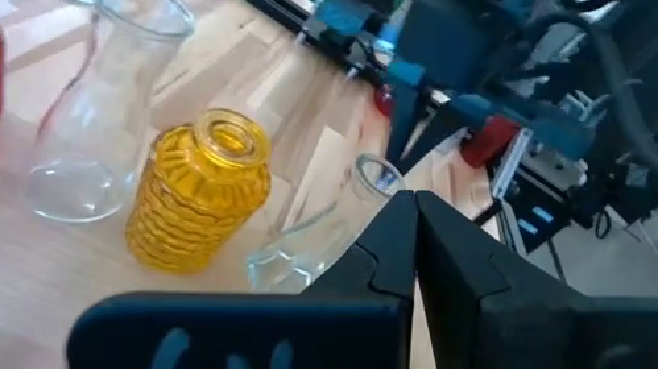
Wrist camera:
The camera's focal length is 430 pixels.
Question: I need to know whether the amber vase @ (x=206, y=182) is too wide for fingers that open to 5 in. Is it? (Y/N)
Answer: N.

Question: Assuming the camera doesn't move, which way should the amber vase be pushed sideways so it sits in the horizontal centre of the image?
Answer: Right.

